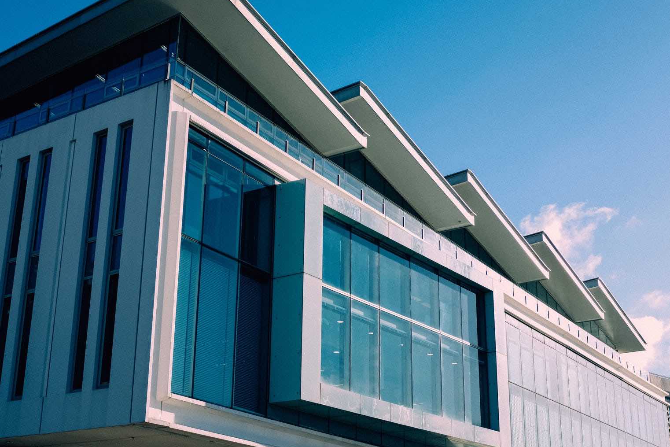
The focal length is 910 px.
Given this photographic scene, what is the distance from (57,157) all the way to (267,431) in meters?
8.22

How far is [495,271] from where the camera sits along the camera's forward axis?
122ft

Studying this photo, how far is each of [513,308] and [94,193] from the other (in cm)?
1874

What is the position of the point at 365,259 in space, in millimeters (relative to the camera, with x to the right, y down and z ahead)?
(825, 982, 24784)

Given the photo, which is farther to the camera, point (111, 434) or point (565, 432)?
point (565, 432)

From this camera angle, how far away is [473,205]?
3807 centimetres

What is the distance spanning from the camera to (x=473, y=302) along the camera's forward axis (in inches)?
1182

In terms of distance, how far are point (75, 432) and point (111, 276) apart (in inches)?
130

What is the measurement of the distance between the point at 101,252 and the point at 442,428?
439 inches

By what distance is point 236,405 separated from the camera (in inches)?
806

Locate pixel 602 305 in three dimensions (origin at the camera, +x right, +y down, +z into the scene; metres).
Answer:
(14.78, 4.52, 50.02)

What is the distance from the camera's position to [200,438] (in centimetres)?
1969

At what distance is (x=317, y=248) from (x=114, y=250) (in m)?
5.00

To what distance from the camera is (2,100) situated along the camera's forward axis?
26.9 m

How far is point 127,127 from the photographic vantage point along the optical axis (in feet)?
69.1

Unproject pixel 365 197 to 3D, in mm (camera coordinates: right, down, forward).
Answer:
(920, -768, 27181)

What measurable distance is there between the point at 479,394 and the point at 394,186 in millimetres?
8427

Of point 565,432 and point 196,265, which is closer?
point 196,265

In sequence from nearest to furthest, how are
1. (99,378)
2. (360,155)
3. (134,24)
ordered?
(99,378)
(134,24)
(360,155)

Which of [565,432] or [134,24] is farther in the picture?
[565,432]

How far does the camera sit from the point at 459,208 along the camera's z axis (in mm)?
34444

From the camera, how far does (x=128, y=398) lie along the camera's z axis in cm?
1828

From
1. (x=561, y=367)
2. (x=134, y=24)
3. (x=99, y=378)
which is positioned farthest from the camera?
(x=561, y=367)
